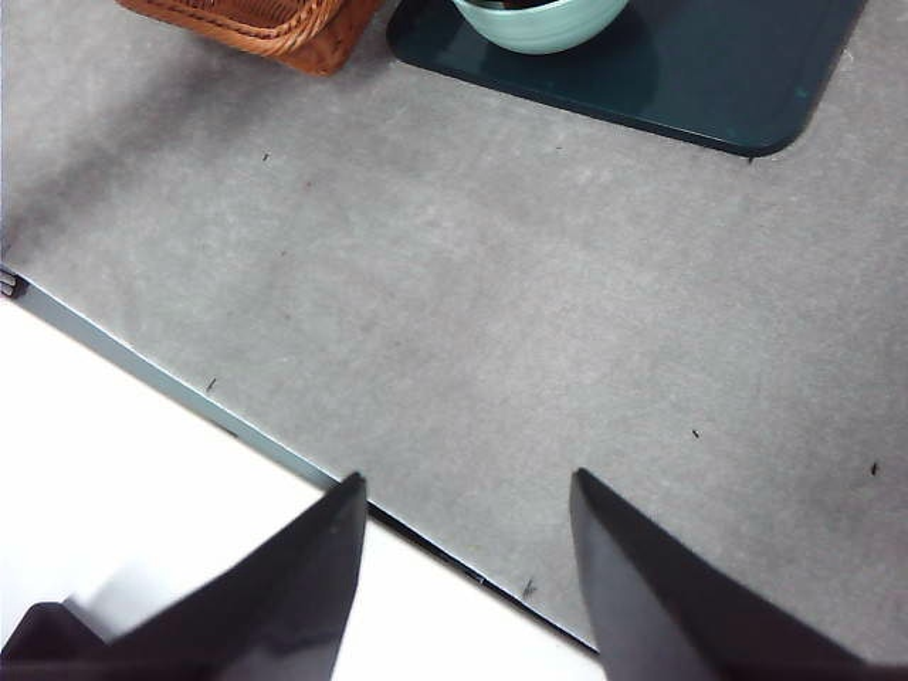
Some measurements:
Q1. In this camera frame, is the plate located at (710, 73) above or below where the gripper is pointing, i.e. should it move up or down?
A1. Up.

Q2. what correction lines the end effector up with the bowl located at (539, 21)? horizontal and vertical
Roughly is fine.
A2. 0.04 m to the right; 0.10 m up.

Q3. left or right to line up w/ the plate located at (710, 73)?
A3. Right.

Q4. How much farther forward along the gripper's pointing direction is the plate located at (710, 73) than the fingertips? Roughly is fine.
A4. 0.28 m.

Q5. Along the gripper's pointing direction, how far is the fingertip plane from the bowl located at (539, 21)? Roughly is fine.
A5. 0.26 m.

